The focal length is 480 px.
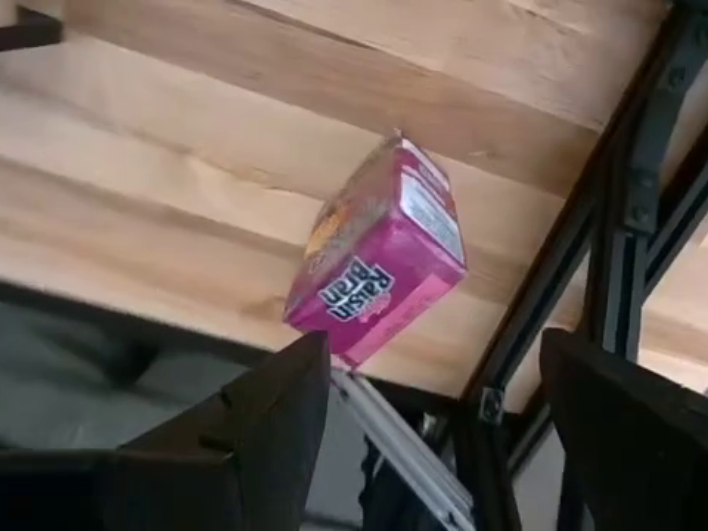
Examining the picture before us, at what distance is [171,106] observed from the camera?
284 mm

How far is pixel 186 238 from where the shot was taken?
326mm

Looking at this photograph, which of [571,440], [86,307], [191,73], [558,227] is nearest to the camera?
[571,440]

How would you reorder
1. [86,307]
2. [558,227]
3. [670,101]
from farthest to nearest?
[86,307], [558,227], [670,101]

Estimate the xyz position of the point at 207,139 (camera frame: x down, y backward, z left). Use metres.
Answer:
(-0.074, -0.292, 0.085)

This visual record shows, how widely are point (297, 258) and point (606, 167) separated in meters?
0.199

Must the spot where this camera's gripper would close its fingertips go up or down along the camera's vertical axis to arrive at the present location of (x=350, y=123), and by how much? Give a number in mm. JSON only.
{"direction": "up", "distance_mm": 102}

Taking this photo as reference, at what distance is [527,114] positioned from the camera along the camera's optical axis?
27.1 cm

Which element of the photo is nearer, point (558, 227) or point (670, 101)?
point (670, 101)

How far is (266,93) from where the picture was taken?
0.276m

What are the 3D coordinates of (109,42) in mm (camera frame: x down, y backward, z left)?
(-119, -269, 130)

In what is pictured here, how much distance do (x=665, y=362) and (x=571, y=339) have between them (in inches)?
12.99

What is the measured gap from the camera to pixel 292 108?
0.279 metres

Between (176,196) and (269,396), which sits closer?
(269,396)

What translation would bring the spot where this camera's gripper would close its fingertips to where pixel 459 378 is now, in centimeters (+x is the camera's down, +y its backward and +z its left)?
(7.0, -26.6, -6.3)

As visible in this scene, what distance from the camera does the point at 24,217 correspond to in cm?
32.6

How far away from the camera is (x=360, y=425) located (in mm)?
373

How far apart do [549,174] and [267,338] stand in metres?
0.228

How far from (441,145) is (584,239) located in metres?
0.107

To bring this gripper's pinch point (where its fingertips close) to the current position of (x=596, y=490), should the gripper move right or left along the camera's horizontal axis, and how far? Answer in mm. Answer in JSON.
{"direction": "right", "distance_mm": 22}

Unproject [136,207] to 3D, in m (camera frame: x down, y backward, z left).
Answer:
(-0.037, -0.317, 0.137)

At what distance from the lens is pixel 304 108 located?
0.279 meters

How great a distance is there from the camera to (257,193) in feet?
1.005

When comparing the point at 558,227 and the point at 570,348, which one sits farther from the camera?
the point at 558,227

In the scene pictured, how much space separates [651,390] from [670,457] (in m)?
0.014

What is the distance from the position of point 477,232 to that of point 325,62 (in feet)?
0.453

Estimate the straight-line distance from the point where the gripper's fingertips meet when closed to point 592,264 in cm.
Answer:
17.6
